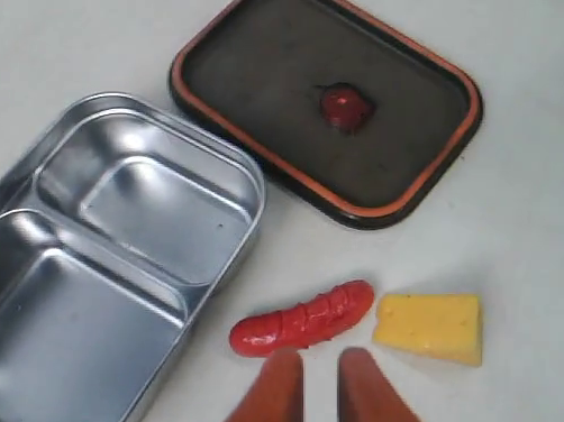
To be level with the cheese at x=434, y=326, the gripper must still advance 0.191 meters.
The distance from the camera to the sausage at x=301, y=326 comes out to 0.335 meters.
The horizontal offset in the image from the tool tip to the cheese at x=434, y=326 is 0.070 meters right.
